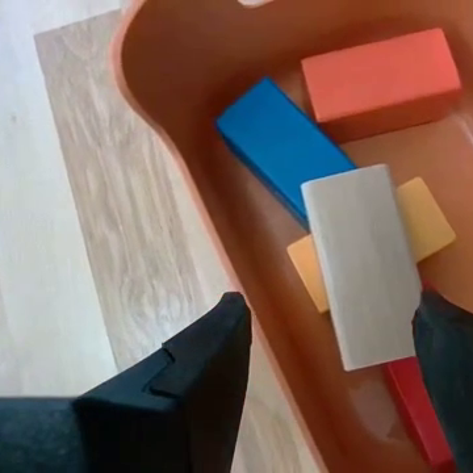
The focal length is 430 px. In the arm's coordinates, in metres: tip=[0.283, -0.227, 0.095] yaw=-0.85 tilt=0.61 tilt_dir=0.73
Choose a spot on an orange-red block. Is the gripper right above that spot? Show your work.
Orange-red block: at (382, 84)
Going straight down, the gripper lands at: (324, 322)
Offset right in the picture ≈ 0.026 m
Offset up in the picture ≈ 0.096 m
Picture right, in the arm's axes = (cos(yaw), sin(yaw)) = (cos(-0.85), sin(-0.85)) = (0.660, -0.751)
Picture up, in the arm's axes = (-sin(yaw), cos(yaw)) = (0.751, 0.660)
Move = offset right × picture right + offset up × picture up = 0.026 × (0.660, -0.751) + 0.096 × (0.751, 0.660) = (0.089, 0.044) m
Goal = tip + move = (0.283, -0.227) + (0.089, 0.044) = (0.372, -0.183) m
Length of the move = √(0.089² + 0.044²) = 0.099 m
Lined up (within 0.02 m)? 0.099 ≥ 0.02, so no
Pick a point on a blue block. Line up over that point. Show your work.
Blue block: at (277, 142)
Going straight down, the gripper lands at: (324, 322)
Offset right in the picture ≈ -0.017 m
Offset up in the picture ≈ 0.072 m
Picture right, in the arm's axes = (cos(yaw), sin(yaw)) = (cos(-0.85), sin(-0.85)) = (0.660, -0.751)
Picture up, in the arm's axes = (-sin(yaw), cos(yaw)) = (0.751, 0.660)
Move = offset right × picture right + offset up × picture up = -0.017 × (0.660, -0.751) + 0.072 × (0.751, 0.660) = (0.043, 0.060) m
Goal = tip + move = (0.283, -0.227) + (0.043, 0.060) = (0.326, -0.167) m
Length of the move = √(0.043² + 0.060²) = 0.074 m
Lined up before the move (within 0.02 m)? 0.074 ≥ 0.02, so no
